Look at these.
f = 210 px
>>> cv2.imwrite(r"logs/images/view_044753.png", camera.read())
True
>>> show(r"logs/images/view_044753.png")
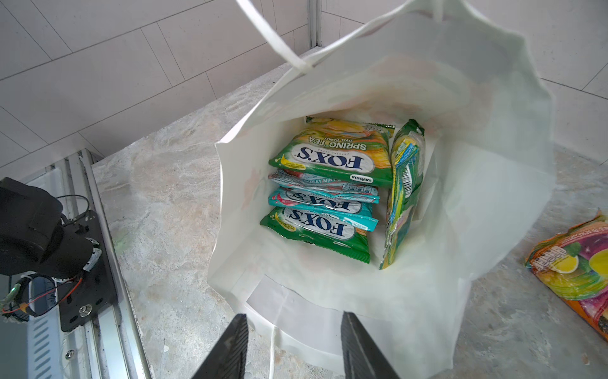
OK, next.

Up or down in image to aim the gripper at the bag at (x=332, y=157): Up.
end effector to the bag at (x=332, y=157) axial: 170 mm.
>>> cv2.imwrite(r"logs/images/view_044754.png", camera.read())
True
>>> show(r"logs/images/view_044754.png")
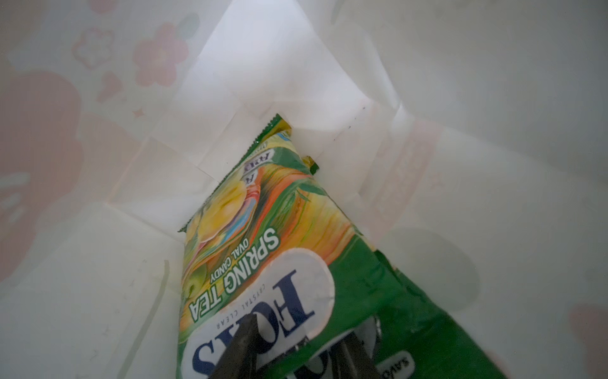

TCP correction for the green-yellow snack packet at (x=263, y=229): 15 mm to the left, 23 mm up.
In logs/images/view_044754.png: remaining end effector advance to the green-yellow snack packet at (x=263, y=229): 37 mm.
